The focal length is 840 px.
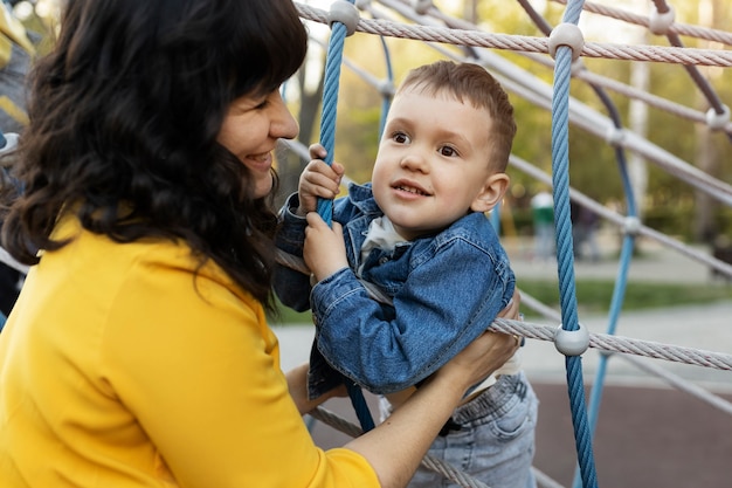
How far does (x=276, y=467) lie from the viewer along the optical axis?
2.85ft

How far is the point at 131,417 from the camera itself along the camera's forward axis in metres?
0.85

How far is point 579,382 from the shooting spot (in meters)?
1.13

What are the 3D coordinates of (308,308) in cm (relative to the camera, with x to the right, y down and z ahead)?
(-9, 10, 137)

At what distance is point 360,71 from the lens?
8.62ft

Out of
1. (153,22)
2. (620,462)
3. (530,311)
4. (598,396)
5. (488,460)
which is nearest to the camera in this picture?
(153,22)

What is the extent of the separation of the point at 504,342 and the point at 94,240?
0.60 meters

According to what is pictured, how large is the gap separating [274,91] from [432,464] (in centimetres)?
61

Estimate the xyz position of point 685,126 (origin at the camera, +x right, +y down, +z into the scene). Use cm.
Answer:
(634, -232, 1673)

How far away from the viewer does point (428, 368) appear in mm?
1106

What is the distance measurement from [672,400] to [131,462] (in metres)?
4.20

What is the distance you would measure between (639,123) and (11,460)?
13.6 m

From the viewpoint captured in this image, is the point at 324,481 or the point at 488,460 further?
the point at 488,460

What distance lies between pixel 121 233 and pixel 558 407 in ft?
12.9

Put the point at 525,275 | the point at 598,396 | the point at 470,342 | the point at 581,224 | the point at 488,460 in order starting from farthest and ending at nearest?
the point at 581,224 > the point at 525,275 > the point at 598,396 > the point at 488,460 > the point at 470,342

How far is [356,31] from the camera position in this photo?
125 centimetres

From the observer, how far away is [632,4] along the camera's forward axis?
469 inches

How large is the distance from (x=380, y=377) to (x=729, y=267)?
140cm

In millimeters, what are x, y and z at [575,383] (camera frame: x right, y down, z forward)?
(283, 187, 1136)

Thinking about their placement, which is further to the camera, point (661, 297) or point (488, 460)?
point (661, 297)

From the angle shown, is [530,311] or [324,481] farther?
[530,311]

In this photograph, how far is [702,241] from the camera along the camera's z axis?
14836mm

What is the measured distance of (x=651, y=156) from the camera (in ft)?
7.20
